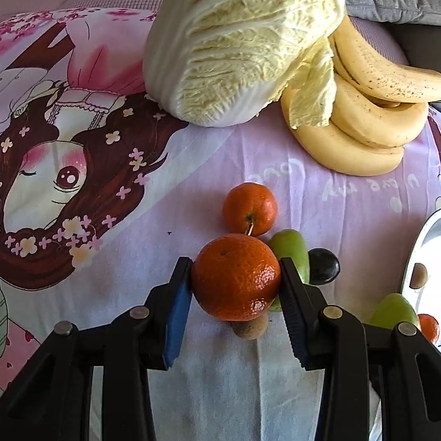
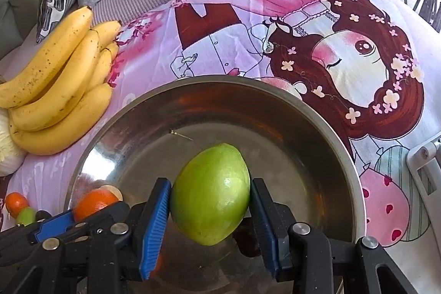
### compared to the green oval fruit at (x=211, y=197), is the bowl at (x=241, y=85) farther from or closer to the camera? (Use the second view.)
farther

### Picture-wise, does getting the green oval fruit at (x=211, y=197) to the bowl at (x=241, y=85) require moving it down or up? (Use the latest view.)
up

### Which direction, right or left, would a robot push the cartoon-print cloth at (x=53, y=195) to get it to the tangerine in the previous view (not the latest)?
right

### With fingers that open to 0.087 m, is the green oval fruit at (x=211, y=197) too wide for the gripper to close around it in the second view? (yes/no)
no

